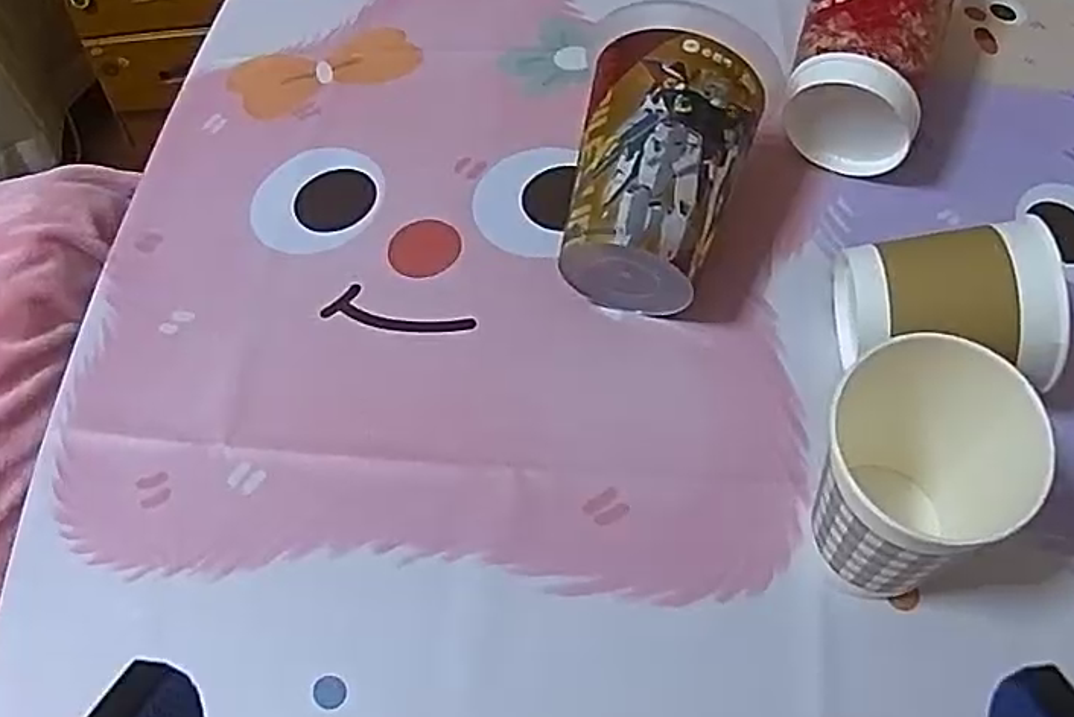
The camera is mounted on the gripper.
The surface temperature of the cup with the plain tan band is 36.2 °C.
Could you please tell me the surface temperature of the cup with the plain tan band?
36.2 °C

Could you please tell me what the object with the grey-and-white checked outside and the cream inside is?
It is an open, empty cup.

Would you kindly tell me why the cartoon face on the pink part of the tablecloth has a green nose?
Its nose is actually red.

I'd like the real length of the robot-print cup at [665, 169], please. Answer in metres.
0.124m

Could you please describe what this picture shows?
Several cups, some standing and some lying on their sides, are on a table covered with a colourful cartoon-monster tablecloth.

